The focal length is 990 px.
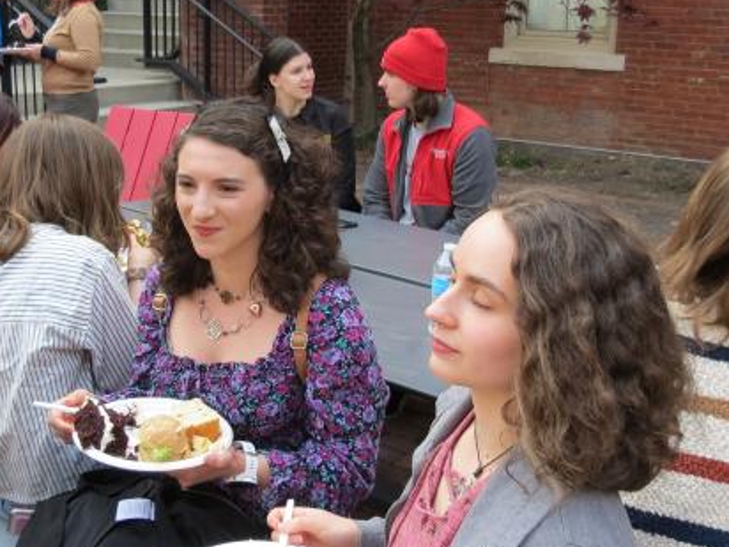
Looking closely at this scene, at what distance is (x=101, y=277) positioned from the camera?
2.27 m

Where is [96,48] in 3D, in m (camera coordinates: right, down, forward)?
(-1.77, -1.48, 6.37)

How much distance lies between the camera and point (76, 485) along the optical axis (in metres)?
2.26

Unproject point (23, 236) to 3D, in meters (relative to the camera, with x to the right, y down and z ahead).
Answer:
(-0.79, -0.09, 2.24)

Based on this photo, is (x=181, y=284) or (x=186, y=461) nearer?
(x=186, y=461)

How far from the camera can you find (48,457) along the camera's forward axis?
223cm

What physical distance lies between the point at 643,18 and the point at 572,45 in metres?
0.88

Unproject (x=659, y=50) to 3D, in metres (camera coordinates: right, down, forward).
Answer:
(2.89, -2.20, 9.93)

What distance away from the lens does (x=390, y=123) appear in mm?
4755

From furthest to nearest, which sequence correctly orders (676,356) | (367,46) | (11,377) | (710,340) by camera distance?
(367,46) > (11,377) > (710,340) > (676,356)

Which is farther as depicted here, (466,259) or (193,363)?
(193,363)

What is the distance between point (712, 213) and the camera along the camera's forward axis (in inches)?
74.6

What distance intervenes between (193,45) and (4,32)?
103 inches

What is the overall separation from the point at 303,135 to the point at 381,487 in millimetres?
1654

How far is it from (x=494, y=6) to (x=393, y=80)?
6539mm

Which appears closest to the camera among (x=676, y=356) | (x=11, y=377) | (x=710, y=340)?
(x=676, y=356)

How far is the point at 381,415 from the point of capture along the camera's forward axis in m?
2.26

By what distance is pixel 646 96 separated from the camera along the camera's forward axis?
10.1 metres

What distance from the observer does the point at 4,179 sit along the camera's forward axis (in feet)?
7.85

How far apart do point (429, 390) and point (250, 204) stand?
810 mm

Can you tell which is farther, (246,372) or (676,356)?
(246,372)

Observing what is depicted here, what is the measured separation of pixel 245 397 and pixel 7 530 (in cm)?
70

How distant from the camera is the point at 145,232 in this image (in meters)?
3.50
